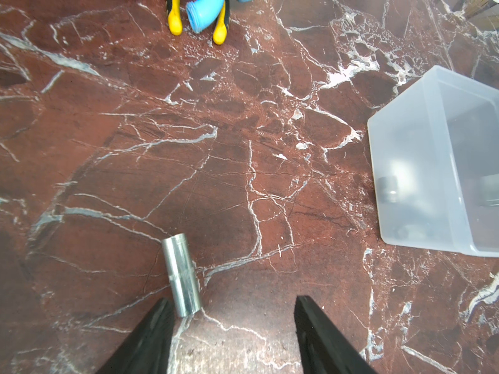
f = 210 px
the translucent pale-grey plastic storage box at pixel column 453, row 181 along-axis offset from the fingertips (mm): 76
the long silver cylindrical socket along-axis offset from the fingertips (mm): 38
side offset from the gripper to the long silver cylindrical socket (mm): 35 to the left
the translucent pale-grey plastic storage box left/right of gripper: right
